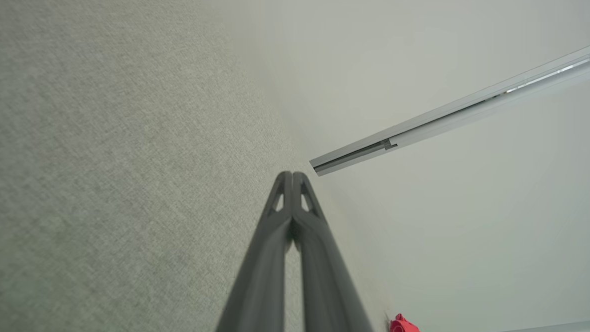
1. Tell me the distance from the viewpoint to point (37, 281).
101 mm
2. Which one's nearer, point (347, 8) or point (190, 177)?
Point (190, 177)
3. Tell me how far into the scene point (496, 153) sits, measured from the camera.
644 mm
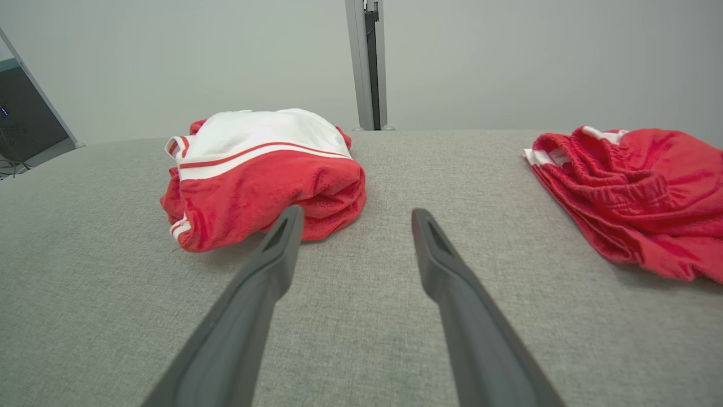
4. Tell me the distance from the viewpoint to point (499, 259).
181 mm
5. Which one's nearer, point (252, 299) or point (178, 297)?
Point (252, 299)
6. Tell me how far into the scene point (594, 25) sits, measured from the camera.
486 mm
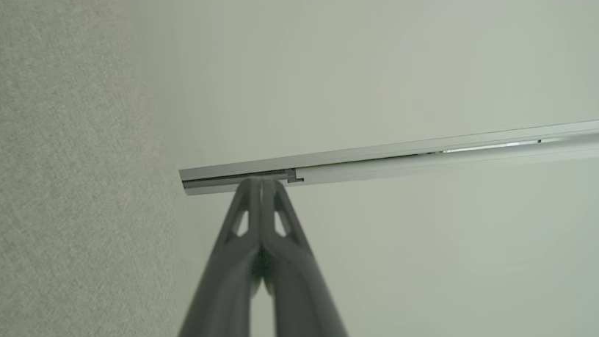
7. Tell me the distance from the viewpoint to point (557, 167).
757 mm
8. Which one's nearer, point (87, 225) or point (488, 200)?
Point (87, 225)
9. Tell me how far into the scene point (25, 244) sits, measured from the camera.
171 mm
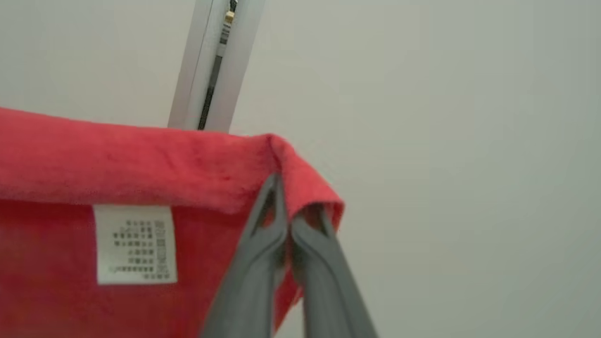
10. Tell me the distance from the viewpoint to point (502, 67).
449 mm
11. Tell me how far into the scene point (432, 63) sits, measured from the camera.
447 mm
